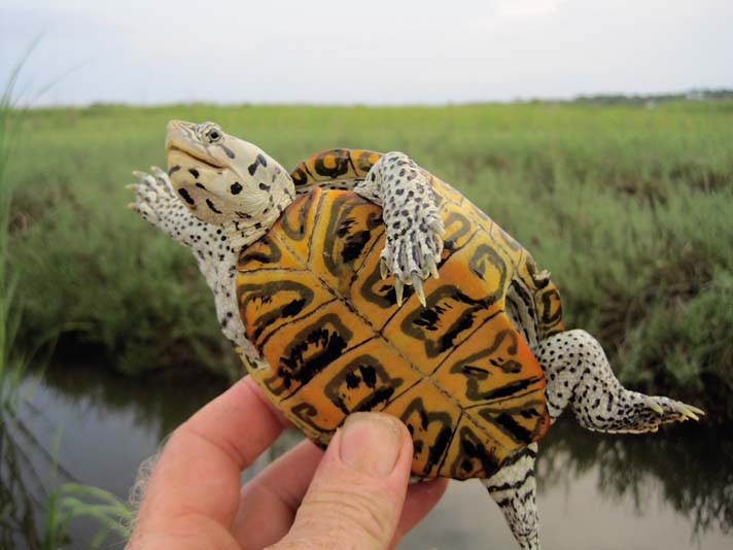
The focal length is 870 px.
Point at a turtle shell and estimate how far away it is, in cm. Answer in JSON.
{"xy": [394, 343], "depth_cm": 25.5}
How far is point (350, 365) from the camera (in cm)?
26.1
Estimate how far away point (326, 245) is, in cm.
25.5
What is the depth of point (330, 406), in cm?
27.1
